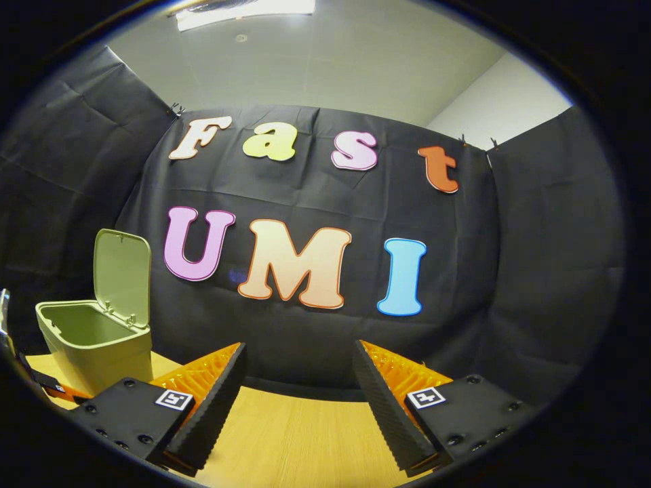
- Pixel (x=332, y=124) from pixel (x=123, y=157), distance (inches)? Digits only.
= 40.0
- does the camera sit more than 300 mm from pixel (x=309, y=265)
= Yes.
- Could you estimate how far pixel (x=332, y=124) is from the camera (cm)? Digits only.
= 92.4
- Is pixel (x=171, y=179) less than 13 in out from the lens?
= No.
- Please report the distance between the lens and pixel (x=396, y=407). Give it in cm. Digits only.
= 6.2
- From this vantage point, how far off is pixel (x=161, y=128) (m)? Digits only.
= 0.837
